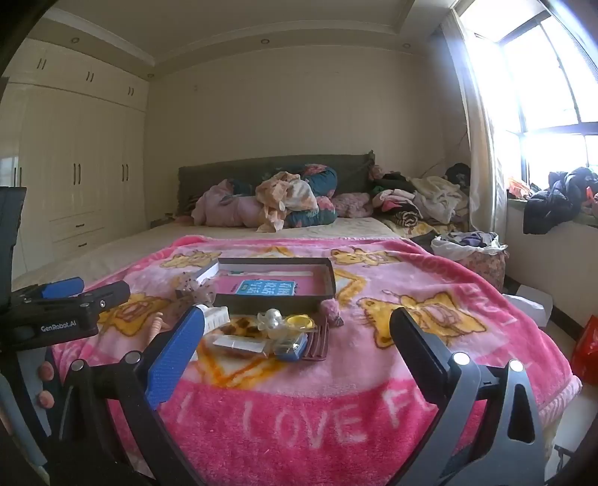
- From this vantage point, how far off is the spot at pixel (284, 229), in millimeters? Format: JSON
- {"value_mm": 1361}
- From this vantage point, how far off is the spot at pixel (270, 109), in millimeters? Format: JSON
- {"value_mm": 2236}
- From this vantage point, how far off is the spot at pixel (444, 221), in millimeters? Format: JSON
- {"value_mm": 1510}
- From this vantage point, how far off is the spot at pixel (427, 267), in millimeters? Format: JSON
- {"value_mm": 533}
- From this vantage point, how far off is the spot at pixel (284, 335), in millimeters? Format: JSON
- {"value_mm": 296}
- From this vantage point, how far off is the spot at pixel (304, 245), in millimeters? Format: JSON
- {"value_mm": 863}
